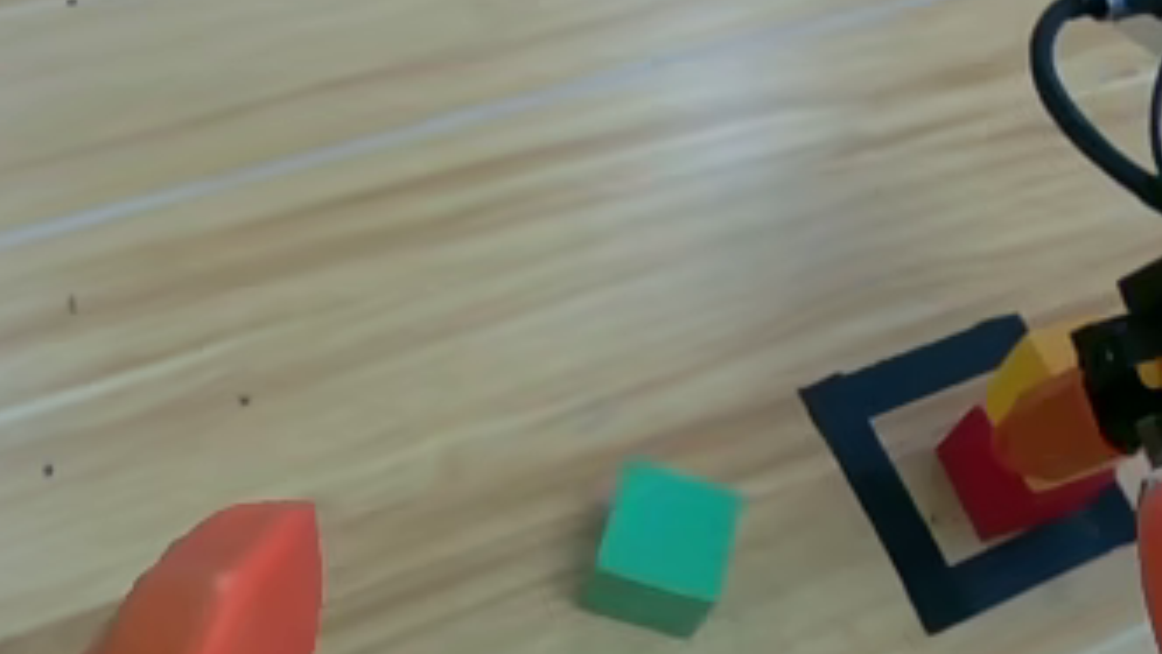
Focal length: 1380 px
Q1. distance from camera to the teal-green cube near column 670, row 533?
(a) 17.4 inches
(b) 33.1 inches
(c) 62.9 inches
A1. (a)

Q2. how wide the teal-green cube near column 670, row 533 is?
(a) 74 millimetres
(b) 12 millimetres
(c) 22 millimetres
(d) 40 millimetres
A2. (d)

